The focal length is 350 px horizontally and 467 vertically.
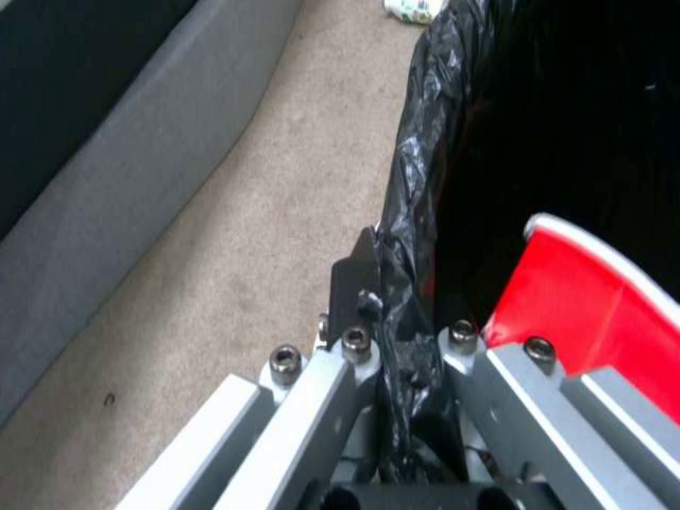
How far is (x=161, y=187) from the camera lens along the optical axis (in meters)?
0.616

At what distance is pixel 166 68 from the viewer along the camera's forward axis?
1.806 ft

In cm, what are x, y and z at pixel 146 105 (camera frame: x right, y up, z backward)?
(-30.2, 18.5, -54.2)

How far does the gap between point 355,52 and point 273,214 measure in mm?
361

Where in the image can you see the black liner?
[414,212]

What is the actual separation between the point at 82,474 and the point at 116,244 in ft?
0.885

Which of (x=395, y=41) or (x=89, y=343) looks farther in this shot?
(x=395, y=41)

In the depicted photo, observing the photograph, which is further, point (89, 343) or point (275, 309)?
point (89, 343)

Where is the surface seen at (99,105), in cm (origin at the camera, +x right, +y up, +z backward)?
(-33.7, 16.7, -48.5)

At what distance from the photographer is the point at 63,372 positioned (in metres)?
0.580

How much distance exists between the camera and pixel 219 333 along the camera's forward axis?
0.525m

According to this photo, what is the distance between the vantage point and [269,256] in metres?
0.565

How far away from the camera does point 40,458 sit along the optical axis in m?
0.526

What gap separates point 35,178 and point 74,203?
0.227ft

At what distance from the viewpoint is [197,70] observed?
0.597 m

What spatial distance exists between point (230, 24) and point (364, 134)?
29.3 centimetres

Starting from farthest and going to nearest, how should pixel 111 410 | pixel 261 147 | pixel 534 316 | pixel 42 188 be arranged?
1. pixel 261 147
2. pixel 111 410
3. pixel 42 188
4. pixel 534 316

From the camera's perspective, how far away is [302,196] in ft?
1.994
